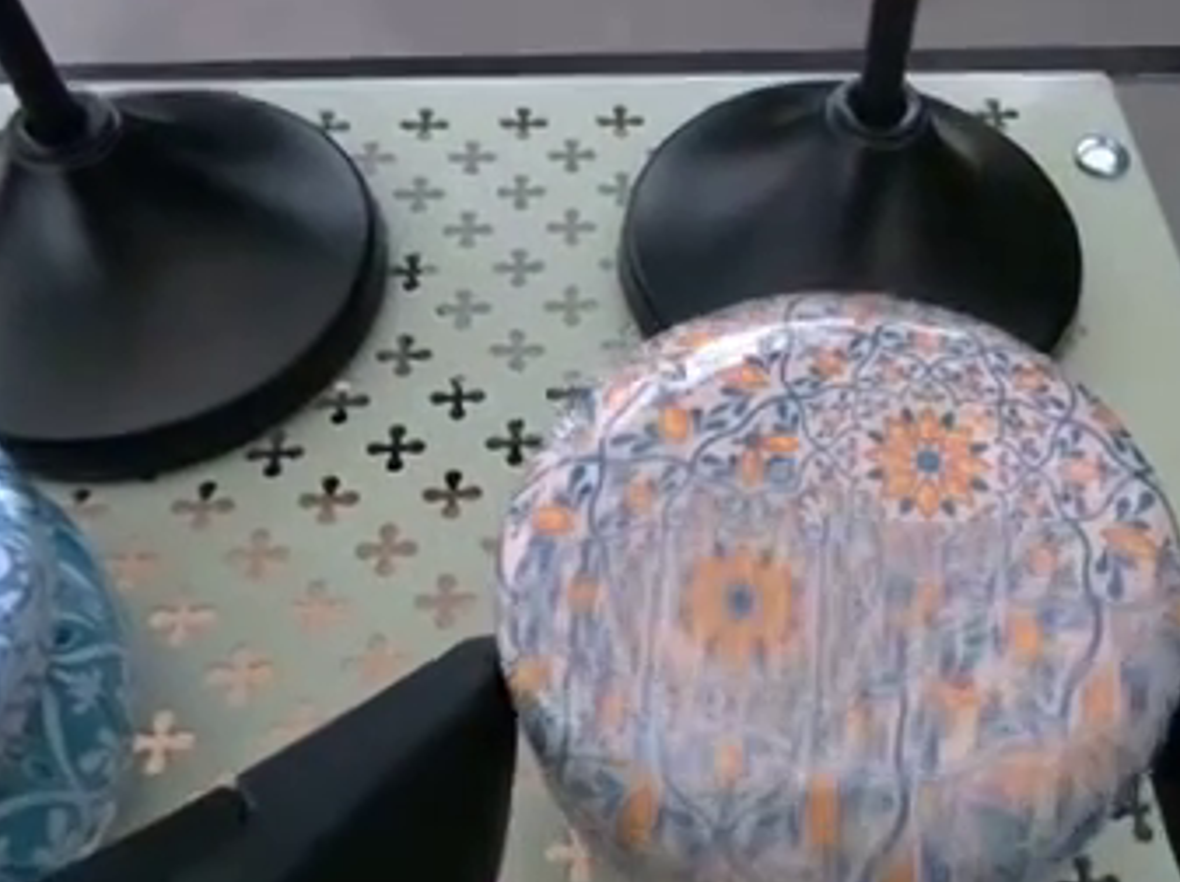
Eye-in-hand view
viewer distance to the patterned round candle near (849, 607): 102 mm
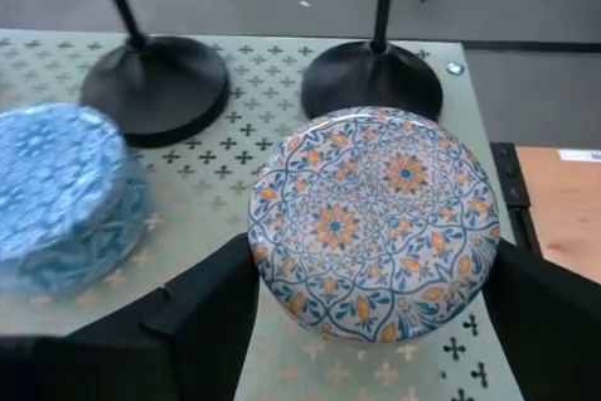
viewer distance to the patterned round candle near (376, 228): 100 mm
